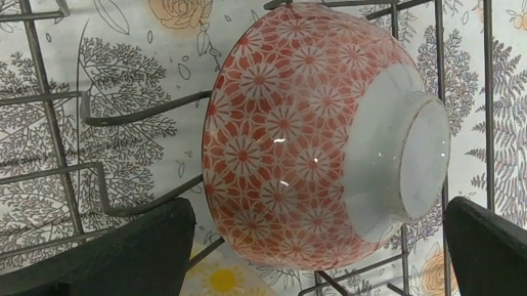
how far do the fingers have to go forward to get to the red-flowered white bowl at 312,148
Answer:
0.005 metres
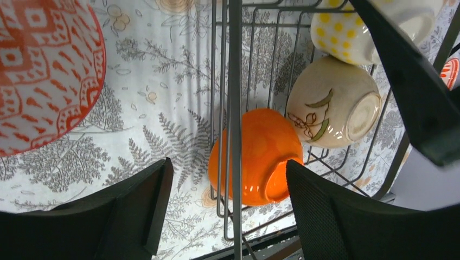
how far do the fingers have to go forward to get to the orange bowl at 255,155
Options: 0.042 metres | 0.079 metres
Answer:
0.042 metres
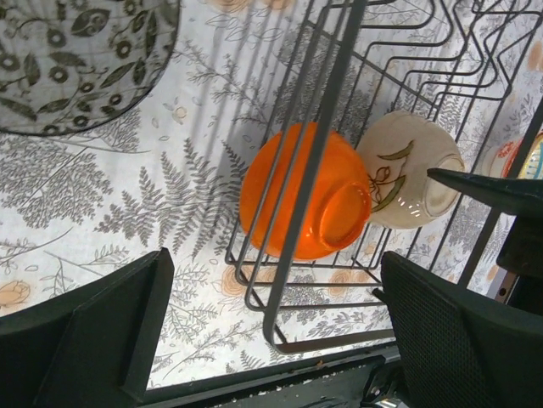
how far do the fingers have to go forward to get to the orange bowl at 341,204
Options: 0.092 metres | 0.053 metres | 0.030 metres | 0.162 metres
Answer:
0.092 metres
